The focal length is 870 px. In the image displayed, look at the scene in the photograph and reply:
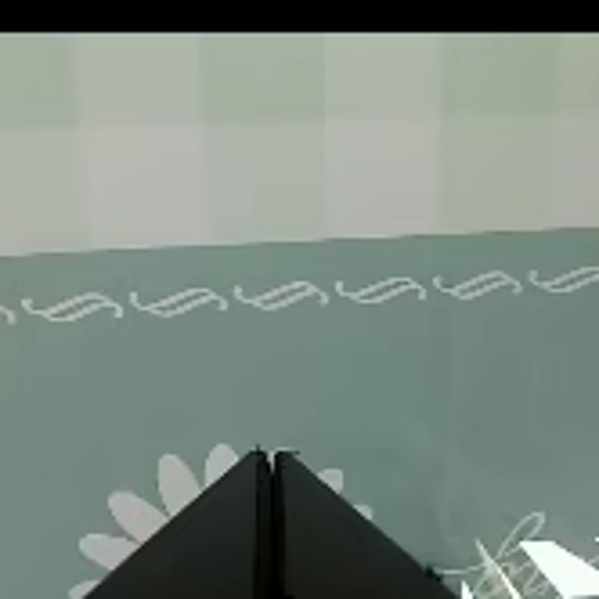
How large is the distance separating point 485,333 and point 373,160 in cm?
7.6

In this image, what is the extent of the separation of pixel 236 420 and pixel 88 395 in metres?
0.05

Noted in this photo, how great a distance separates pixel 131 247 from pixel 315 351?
74mm

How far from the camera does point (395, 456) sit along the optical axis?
32.2 cm

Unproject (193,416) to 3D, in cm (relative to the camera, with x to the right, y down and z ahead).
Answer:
(-3.8, 4.2, 30.6)

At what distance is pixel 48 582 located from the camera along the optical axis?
0.31 metres

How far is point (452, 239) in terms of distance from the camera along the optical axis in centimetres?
30.7

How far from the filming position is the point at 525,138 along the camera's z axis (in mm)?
303

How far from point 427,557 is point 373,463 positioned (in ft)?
0.15

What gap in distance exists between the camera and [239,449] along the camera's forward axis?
312 millimetres

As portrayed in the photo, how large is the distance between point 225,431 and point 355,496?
0.06m

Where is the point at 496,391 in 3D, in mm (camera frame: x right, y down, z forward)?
(73, 34, 323)

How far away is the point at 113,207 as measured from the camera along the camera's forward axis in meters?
0.29

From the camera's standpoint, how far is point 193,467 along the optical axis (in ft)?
1.02

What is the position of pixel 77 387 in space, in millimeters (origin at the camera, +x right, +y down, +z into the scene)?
(-77, 31, 297)

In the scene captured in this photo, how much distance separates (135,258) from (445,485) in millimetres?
144

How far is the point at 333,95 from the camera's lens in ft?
0.95

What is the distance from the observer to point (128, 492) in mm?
309
